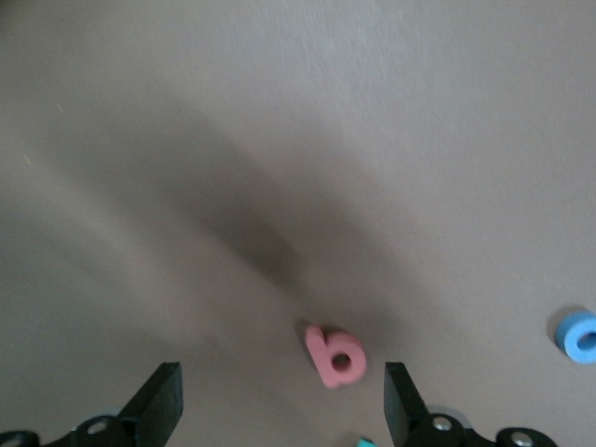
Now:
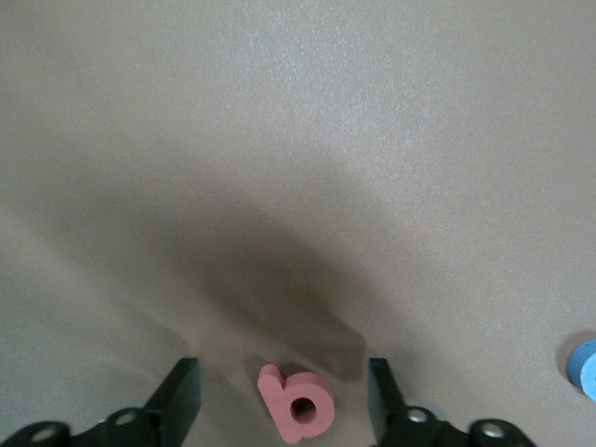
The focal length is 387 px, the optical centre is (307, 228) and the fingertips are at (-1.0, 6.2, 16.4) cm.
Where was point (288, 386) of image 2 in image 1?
[329, 343]
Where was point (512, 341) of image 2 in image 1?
[511, 312]
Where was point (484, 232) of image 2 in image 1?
[482, 213]
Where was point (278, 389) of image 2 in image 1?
[321, 346]
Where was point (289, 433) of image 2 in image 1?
[329, 380]
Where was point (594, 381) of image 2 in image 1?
[575, 346]
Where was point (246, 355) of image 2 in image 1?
[294, 317]
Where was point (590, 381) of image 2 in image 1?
[572, 345]
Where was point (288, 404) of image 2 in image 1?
[329, 357]
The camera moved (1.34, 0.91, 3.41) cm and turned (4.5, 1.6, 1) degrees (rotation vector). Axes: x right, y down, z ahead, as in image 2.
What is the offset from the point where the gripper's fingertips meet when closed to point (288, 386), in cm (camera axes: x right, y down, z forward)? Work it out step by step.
In image 1: (329, 343)
Lens distortion: small
Corrected for the turn = (329, 343) rotated by (-4.5, -1.6, -1) degrees = (321, 376)
Shift in x = 321 - 288 = 33 px
Pixels from centre = 321 - 307 = 14 px
Depth = (focal length · move right - pixels from centre · move ahead) / shift = (387 · 1.34 - 14 · 3.41) / 33 = (518.58 - 47.74) / 33 = 470.84 / 33 = 14.3 cm
Right of the camera = (x - centre x) · depth / focal length = (288 - 307) · 14.3 / 387 = -0.7 cm
Down from the camera = (y - centre y) · depth / focal length = (386 - 228) · 14.3 / 387 = 5.8 cm
Offset = (right, down, depth) - fingertips = (-0.7, 5.8, 14.3) - (-1.0, 6.2, 16.4) = (0.3, -0.4, -2.1) cm
Between the fingers? yes
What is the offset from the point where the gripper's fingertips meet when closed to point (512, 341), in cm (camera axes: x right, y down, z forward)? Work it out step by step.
In image 1: (511, 312)
Lens distortion: small
Corrected for the turn = (511, 312) rotated by (-4.5, -1.6, -1) degrees = (503, 339)
Shift in x = 503 - 512 = -9 px, too small to triangulate
Depth by eye ≈ 15.2 cm
Right of the camera ≈ 8.2 cm
Down from the camera ≈ 4.5 cm
Offset = (right, down, depth) - fingertips = (8.2, 4.5, 15.2) - (-1.0, 6.2, 16.4) = (9.2, -1.7, -1.2) cm
Between the fingers? no
